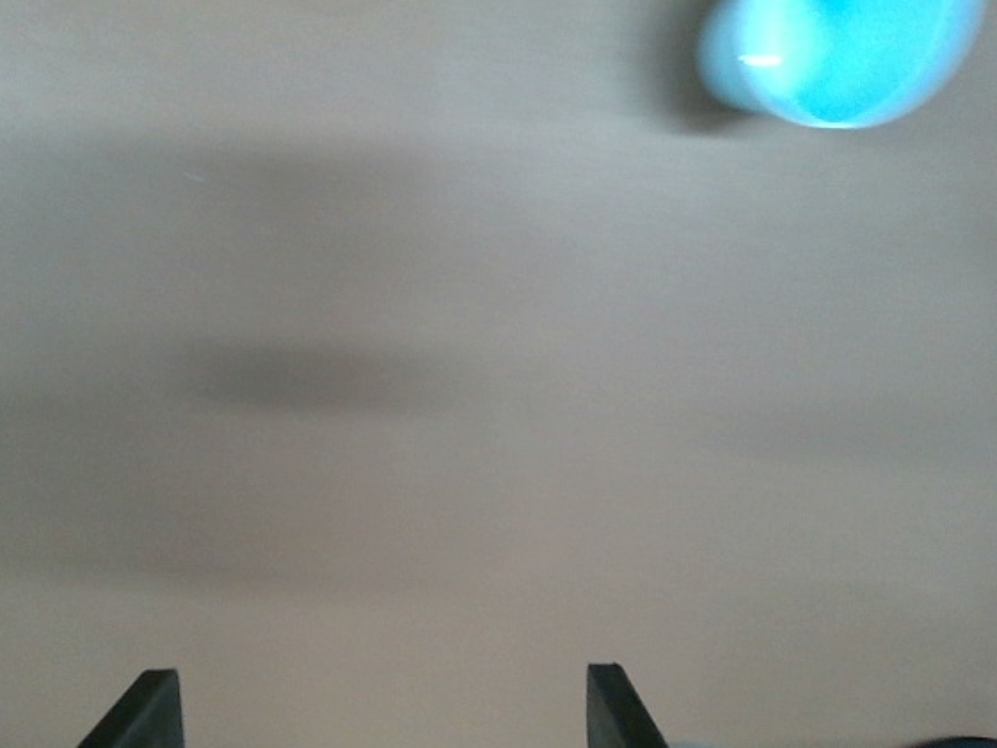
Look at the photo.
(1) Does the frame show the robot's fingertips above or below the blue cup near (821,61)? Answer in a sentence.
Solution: The robot's fingertips appear below the blue cup near (821,61) in the frame.
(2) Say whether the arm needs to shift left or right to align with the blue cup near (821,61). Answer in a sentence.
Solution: The answer is right.
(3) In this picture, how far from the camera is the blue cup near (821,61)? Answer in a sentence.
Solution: The blue cup near (821,61) sits about 32.1 cm away.
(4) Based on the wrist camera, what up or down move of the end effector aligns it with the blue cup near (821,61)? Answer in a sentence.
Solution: Move 21.1 cm up.
